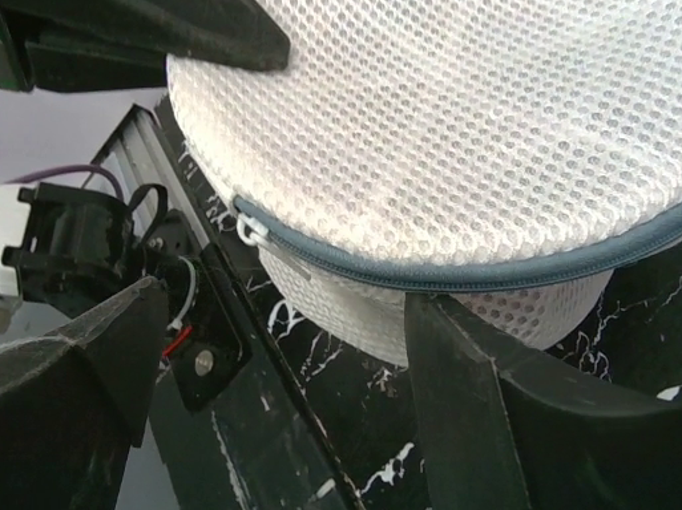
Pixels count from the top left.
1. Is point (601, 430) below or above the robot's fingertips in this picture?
In the picture, point (601, 430) is below the robot's fingertips.
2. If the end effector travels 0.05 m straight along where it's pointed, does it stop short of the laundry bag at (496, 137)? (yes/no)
no
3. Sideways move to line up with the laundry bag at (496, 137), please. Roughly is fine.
Looks like 5 cm right.
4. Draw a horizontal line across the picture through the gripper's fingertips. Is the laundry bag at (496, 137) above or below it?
In the picture, the laundry bag at (496, 137) is above the gripper's fingertips.
